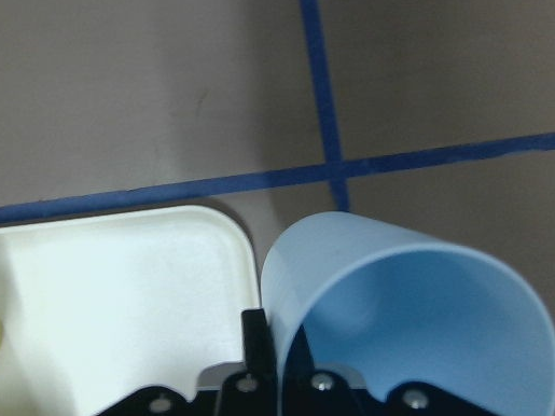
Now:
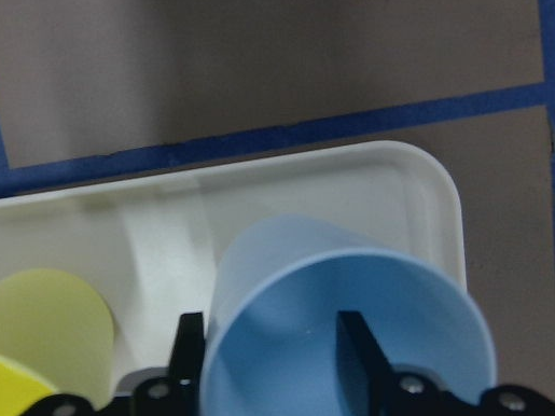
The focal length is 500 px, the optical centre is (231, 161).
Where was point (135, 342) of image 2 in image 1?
[16, 344]
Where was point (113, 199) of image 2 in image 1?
[1, 240]
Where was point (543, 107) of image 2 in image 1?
[326, 182]
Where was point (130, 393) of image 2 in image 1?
on the gripper
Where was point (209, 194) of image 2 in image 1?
[70, 239]
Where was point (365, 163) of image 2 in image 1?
[186, 220]
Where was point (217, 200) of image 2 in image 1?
[76, 243]
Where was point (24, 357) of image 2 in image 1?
out of view
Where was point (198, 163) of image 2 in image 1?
[64, 215]
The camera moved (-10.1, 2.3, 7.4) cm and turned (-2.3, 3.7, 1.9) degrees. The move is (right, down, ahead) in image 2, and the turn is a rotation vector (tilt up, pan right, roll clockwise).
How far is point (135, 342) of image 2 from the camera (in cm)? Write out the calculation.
Match in image 1: (16, 344)
Lens distortion: small
Corrected for the turn = (16, 344) rotated by (2.3, -3.7, -1.9) degrees = (-14, 334)
Disparity in x = -14 − 135 = -149 px
Pixels from centre = -14 − 231 = -245 px
Depth = (focal length × move right − pixels from centre × move ahead) ÷ disparity = (500 × (-10.1) − (-245) × 7.4) ÷ (-149) = (-5050 − (-1813)) ÷ (-149) = -3237 ÷ (-149) = 21.7 cm
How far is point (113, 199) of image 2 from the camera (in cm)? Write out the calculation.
Match in image 1: (1, 240)
Lens distortion: small
Corrected for the turn = (1, 240) rotated by (2.3, -3.7, -1.9) degrees = (-35, 230)
Disparity in x = -35 − 113 = -148 px
Pixels from centre = -35 − 231 = -266 px
Depth = (focal length × move right − pixels from centre × move ahead) ÷ disparity = (500 × (-10.1) − (-266) × 7.4) ÷ (-148) = (-5050 − (-1968.4)) ÷ (-148) = -3081.6 ÷ (-148) = 20.8 cm
